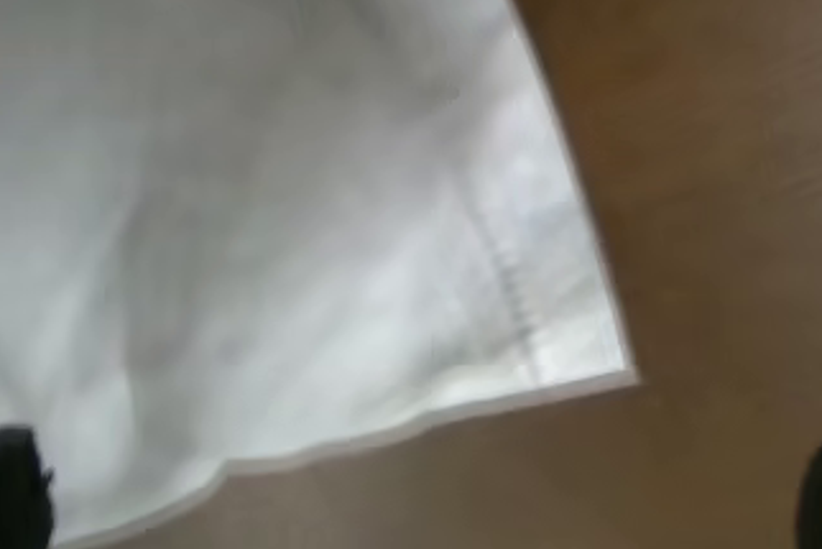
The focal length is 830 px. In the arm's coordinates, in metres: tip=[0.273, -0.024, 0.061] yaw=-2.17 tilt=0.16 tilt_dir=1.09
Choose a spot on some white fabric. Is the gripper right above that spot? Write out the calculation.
White fabric: pixel (93, 167)
Going straight down, the gripper lands at: (487, 185)
Gap right in the picture ≈ -0.082 m
Gap up in the picture ≈ -0.002 m
Picture right, in the arm's axes = (cos(yaw), sin(yaw)) = (cos(-2.17), sin(-2.17)) = (-0.564, -0.826)
Picture up, in the arm's axes = (-sin(yaw), cos(yaw)) = (0.826, -0.564)
Move = gap right · picture right + gap up · picture up = -0.082 · (-0.564, -0.826) + (-0.002) · (0.826, -0.564) = (0.045, 0.069) m
Target = tip + move = (0.273, -0.024) + (0.045, 0.069) = (0.318, 0.045) m
Length of the move = √(0.045² + 0.069²) = 0.082 m
Lined up (within 0.02 m)? 0.082 ≥ 0.02, so no
